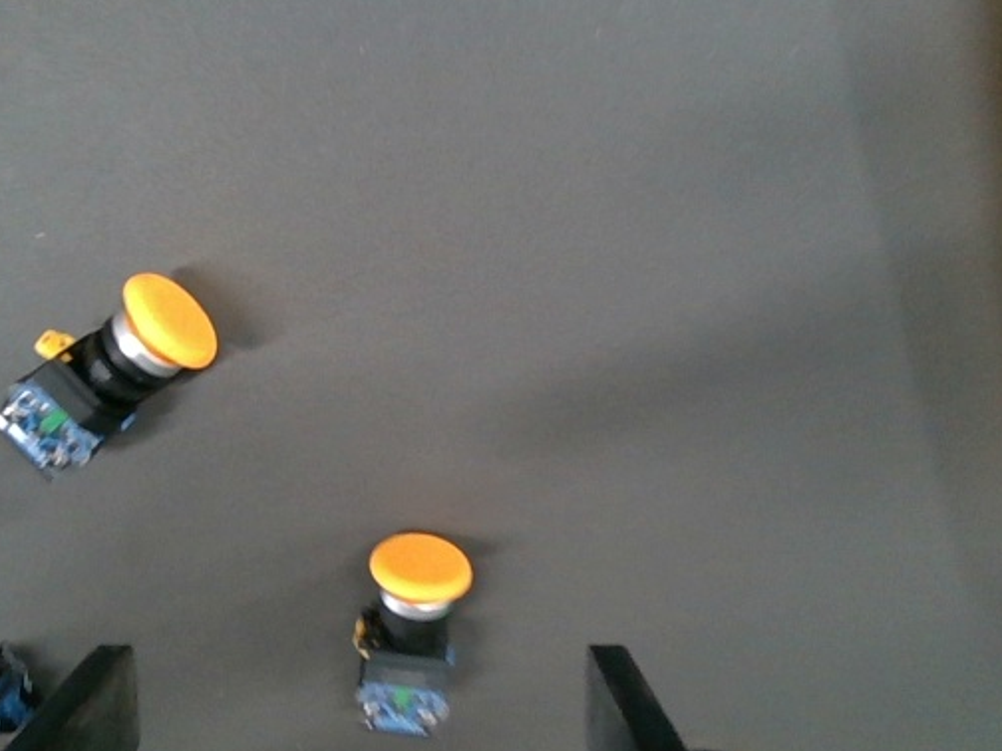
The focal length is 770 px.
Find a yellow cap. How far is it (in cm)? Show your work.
Pixel: (173, 324)
Opposite edges: (128, 281), (209, 362)
Span in pixels = sqrt((209 - 128)^2 + (362 - 281)^2) = 115 px
Real span ≈ 3.9 cm
Depth = focal length * real span / span in pixels = 770 * 3.9 / 115 = 26.1 cm
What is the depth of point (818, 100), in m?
0.257
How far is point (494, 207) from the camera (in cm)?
27.1
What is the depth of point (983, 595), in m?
0.323
